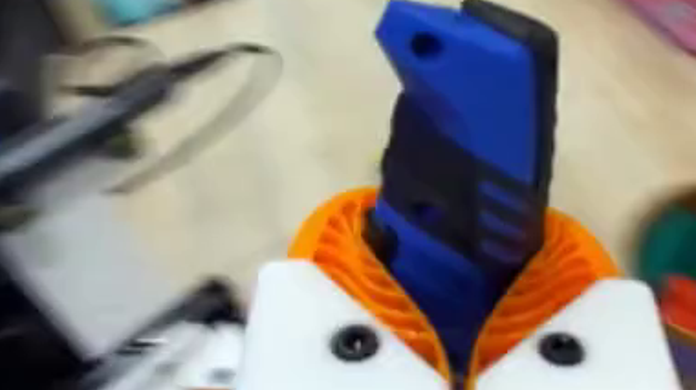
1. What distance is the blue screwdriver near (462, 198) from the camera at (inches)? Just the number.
6.6
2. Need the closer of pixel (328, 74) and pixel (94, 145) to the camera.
pixel (94, 145)
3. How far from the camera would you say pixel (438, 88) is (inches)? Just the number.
6.3
